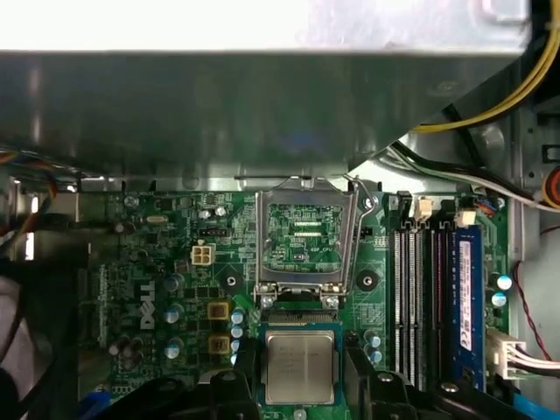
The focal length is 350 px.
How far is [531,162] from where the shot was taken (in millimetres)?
199

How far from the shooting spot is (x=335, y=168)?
0.543 feet

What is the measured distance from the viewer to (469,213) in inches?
6.72

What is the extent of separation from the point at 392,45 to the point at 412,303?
164mm

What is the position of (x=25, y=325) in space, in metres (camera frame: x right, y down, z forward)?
(-0.089, 0.039, 0.120)

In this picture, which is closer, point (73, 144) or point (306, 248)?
point (73, 144)

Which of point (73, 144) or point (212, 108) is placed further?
point (73, 144)

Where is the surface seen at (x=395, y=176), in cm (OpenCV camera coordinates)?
(6.7, -2.2, 20.2)

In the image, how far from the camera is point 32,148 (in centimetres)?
12.0

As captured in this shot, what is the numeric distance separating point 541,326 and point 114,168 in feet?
0.832

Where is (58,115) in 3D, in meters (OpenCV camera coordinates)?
(-0.053, -0.024, 0.082)

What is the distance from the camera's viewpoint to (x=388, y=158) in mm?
203

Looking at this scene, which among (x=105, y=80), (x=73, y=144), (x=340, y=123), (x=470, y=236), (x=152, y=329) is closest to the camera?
(x=105, y=80)

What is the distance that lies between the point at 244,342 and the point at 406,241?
10.3 centimetres

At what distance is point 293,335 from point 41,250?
122 millimetres

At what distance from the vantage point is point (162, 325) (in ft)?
0.622

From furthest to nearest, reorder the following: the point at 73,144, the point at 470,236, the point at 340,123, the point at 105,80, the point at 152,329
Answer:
the point at 152,329 → the point at 470,236 → the point at 73,144 → the point at 340,123 → the point at 105,80

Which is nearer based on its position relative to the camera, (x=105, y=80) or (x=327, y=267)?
(x=105, y=80)

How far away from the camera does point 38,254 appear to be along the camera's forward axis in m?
0.158

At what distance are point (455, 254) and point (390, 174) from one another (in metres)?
0.056

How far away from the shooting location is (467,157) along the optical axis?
20.4cm

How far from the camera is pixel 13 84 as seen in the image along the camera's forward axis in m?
0.064
